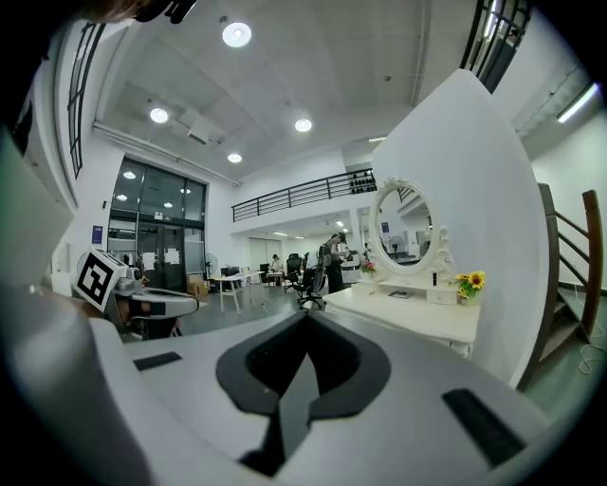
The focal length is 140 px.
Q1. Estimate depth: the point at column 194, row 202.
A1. Around 4.69 metres.

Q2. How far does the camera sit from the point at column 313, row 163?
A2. Roughly 4.94 metres.

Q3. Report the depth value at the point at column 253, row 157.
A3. It's about 4.97 metres away.

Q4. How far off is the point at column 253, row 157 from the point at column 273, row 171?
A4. Roughly 0.98 metres.

